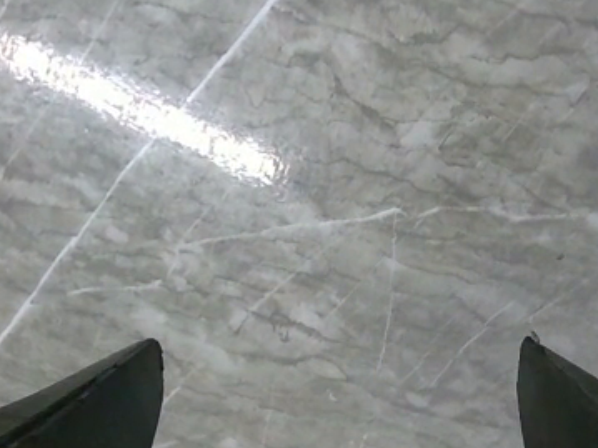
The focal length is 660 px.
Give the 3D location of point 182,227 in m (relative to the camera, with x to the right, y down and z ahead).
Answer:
(-0.047, 0.002, 0.271)

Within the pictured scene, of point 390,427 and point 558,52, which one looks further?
point 390,427

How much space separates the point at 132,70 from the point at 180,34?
2.5 cm

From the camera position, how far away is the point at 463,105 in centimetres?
22.8

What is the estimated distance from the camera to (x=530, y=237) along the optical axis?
0.766 ft

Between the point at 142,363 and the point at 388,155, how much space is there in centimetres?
13.2

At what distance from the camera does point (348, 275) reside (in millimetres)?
257

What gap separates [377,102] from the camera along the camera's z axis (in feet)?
0.772

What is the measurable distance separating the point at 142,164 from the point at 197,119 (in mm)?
31

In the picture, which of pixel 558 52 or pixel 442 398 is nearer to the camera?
pixel 558 52

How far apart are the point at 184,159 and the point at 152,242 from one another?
39 millimetres

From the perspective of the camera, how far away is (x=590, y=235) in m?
0.227

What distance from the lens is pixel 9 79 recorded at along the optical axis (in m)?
0.273

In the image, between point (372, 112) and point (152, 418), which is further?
point (372, 112)

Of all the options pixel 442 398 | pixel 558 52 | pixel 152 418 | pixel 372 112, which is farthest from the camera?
pixel 442 398

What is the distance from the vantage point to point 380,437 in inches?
10.79

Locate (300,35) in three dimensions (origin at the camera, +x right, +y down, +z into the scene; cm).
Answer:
(0.1, -6.6, 23.7)

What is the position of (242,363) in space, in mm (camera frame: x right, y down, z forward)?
(-24, 61, 282)

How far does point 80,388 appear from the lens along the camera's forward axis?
0.115 m

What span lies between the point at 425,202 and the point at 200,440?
154mm

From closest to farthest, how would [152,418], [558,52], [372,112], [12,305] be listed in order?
1. [152,418]
2. [558,52]
3. [372,112]
4. [12,305]

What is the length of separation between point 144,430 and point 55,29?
17.9 centimetres

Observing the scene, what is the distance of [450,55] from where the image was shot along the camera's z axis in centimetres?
22.4
